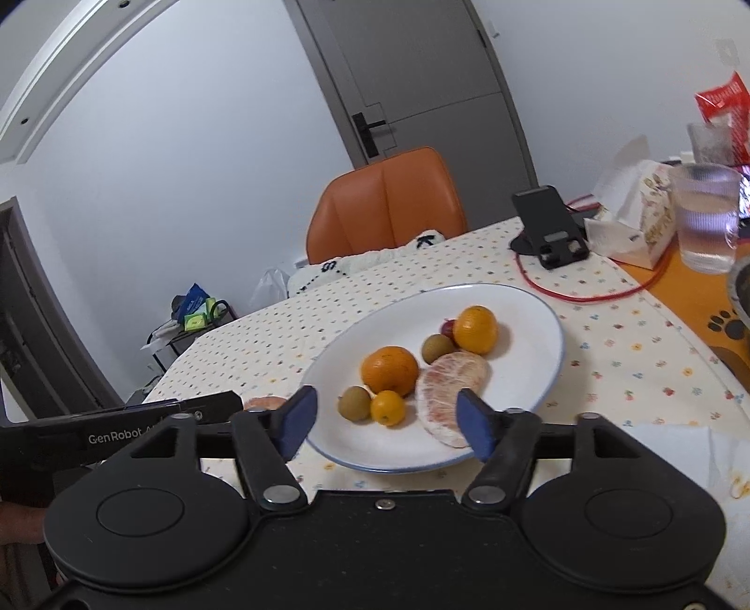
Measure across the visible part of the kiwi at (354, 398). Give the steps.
Actual size ≈ 2.8 cm
Edge pixels: (352, 421), (356, 386)
Size in pixels = √((356 - 352)² + (421 - 386)²) = 35 px
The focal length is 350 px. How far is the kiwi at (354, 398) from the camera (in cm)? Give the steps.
Distance from the camera = focal length × actual size / size in pixels = 350 × 2.8 / 35 = 28.0 cm
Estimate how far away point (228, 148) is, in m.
1.58
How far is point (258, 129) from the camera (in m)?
1.55
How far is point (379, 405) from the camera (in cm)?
24.1
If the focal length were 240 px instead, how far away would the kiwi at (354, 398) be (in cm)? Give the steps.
Distance from the camera = focal length × actual size / size in pixels = 240 × 2.8 / 35 = 19.2 cm
